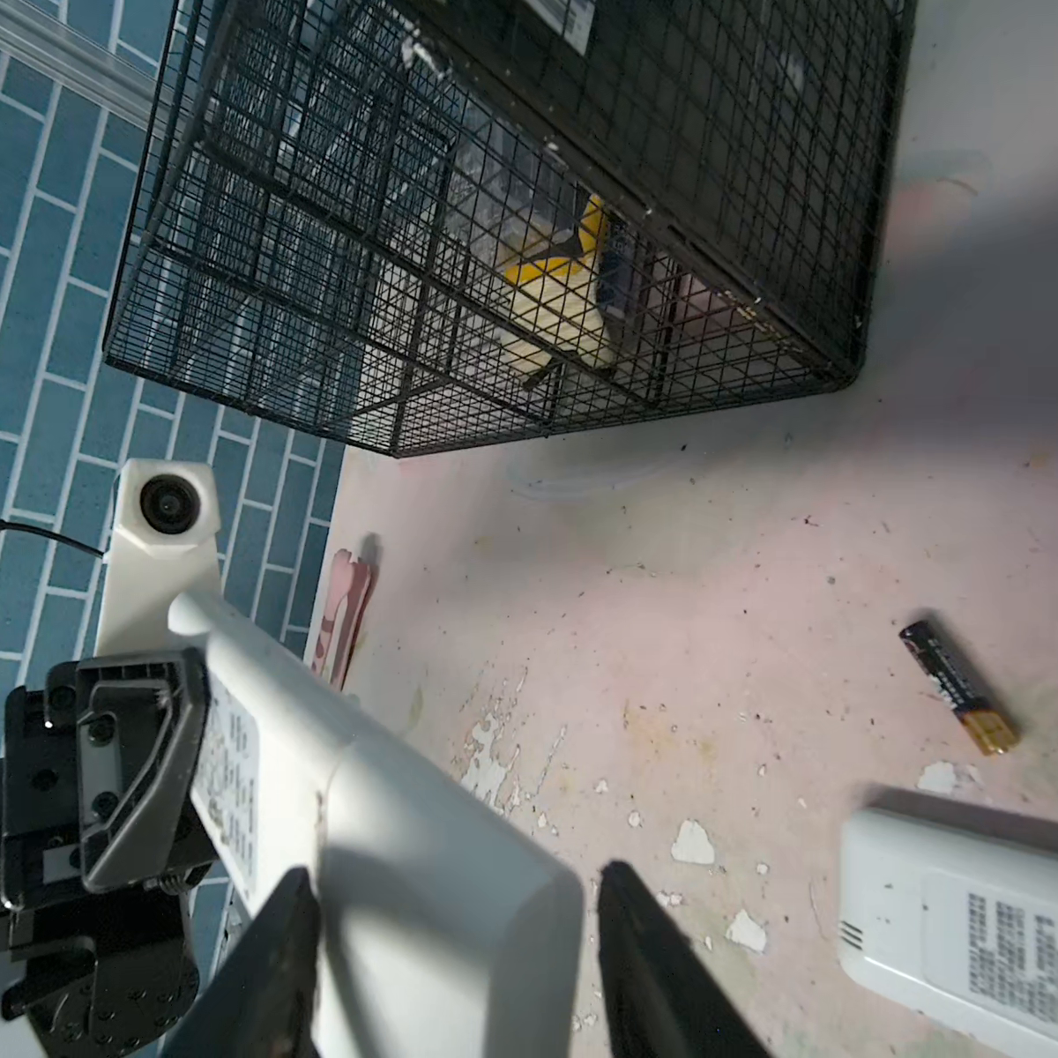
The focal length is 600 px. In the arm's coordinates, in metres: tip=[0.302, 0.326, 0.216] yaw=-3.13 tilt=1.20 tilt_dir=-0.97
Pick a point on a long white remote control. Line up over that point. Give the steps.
Long white remote control: at (376, 823)
Spot straight below the gripper: (443, 896)
Gap right in the image ≈ 0.008 m (measured in the arm's xy plane; from this camera angle, the point appears left of the landing spot)
Gap up in the image ≈ 0.010 m
Image right, in the arm's axes = (cos(yaw), sin(yaw)) = (cos(-3.13), sin(-3.13)) = (-1.000, -0.012)
Image up, in the arm's axes = (-sin(yaw), cos(yaw)) = (0.012, -1.000)
Move = gap right × image right + gap up × image up = 0.008 × (-1.000, -0.012) + 0.010 × (0.012, -1.000) = (-0.008, -0.010) m
Goal = tip + move = (0.302, 0.326) + (-0.008, -0.010) = (0.294, 0.316) m
Distance to move = √((-0.008)² + (-0.010)²) = 0.013 m
Lined up to begin with (within 0.02 m)? 0.013 < 0.02, so yes
